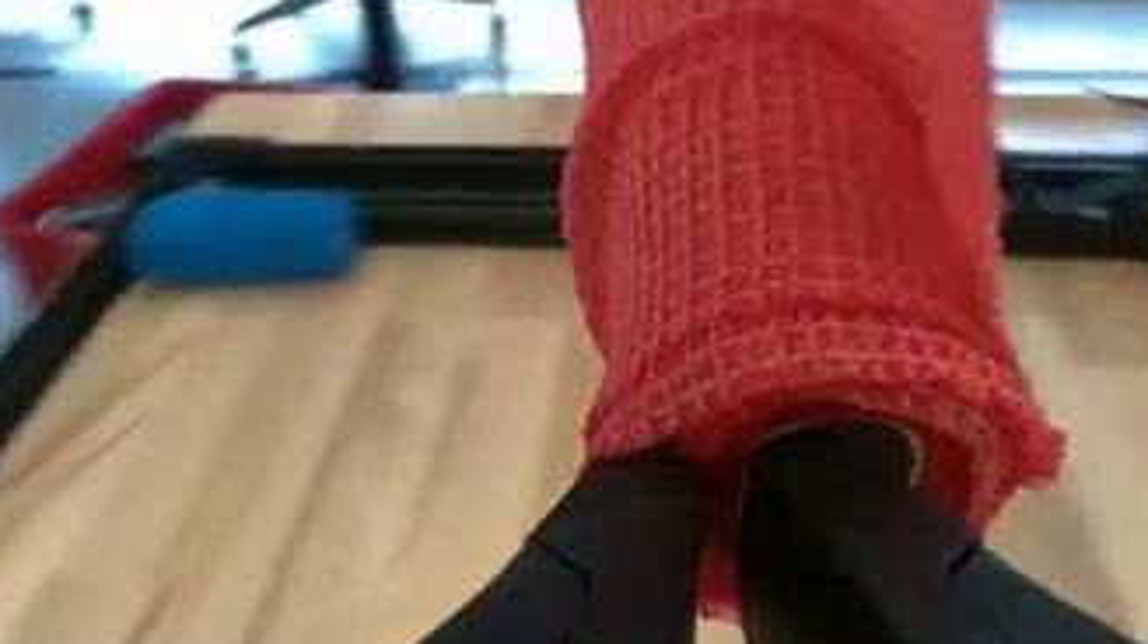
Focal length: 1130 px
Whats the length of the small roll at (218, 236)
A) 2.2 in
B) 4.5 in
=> B
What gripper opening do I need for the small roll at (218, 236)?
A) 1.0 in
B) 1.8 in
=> B
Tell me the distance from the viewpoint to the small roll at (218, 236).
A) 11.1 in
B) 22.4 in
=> B
